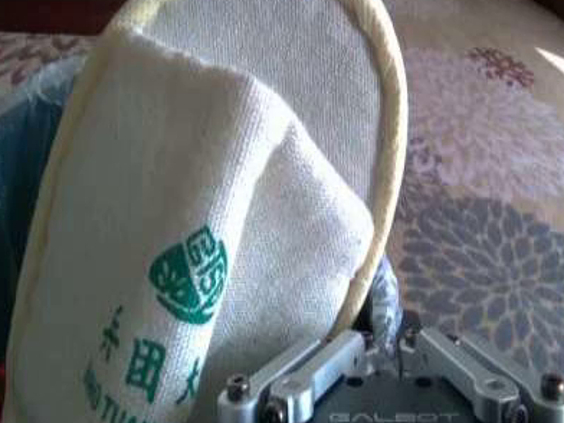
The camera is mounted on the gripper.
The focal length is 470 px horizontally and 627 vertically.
farther item, the spot at (433, 9) vs the spot at (376, 199): the spot at (433, 9)
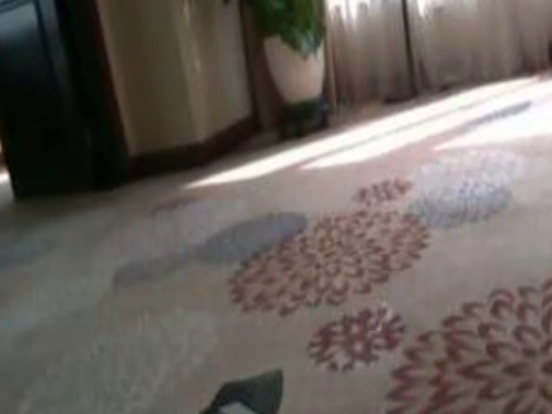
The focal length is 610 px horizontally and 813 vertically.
farther item, the spot at (112, 214) vs the spot at (539, 147): the spot at (112, 214)
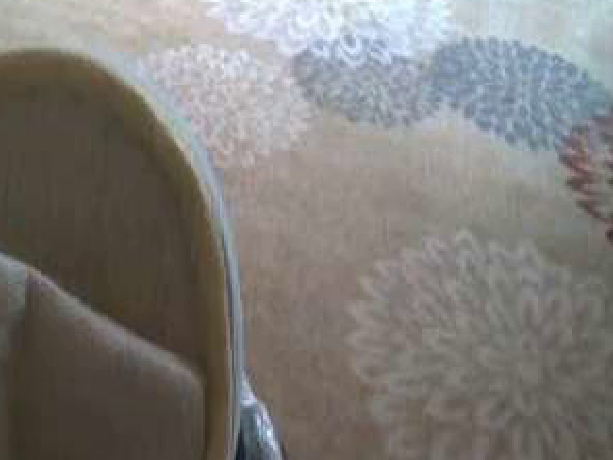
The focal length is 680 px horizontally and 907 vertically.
farther item, the spot at (460, 251) vs the spot at (599, 158): the spot at (599, 158)
